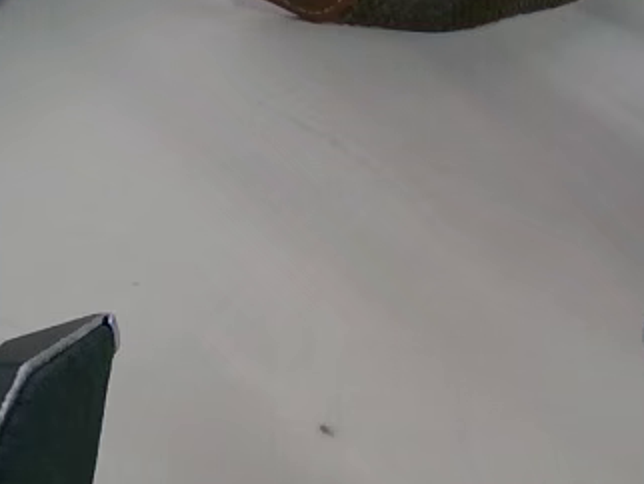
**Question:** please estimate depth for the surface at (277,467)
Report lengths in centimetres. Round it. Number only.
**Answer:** 15

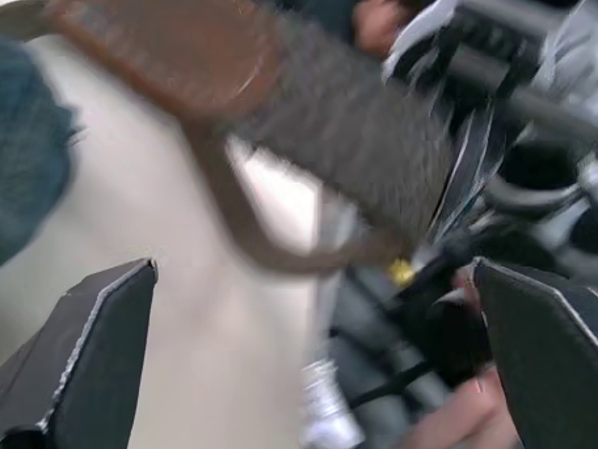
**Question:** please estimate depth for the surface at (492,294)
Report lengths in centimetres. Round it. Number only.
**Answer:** 10

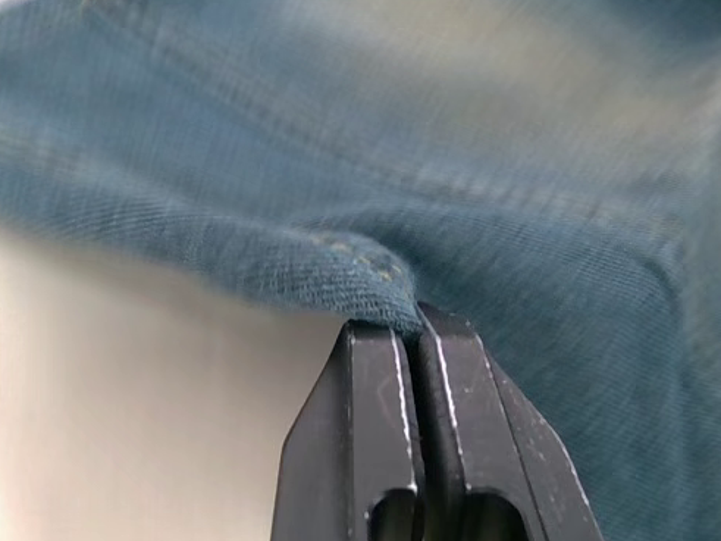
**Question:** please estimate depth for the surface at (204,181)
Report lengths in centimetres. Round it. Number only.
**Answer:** 13

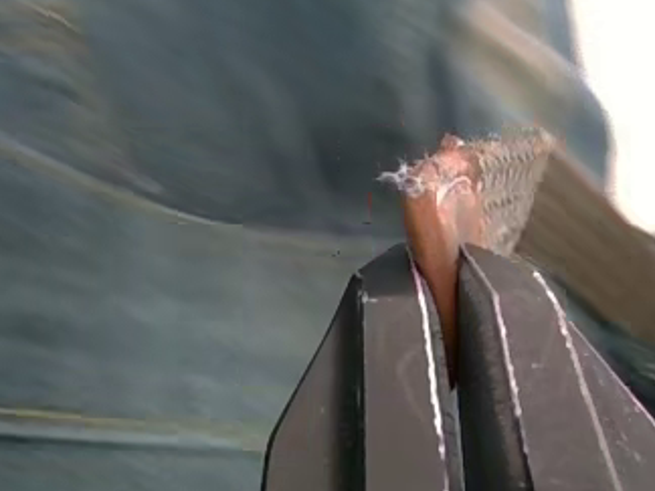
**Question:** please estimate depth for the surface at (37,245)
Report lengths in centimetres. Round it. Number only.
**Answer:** 14

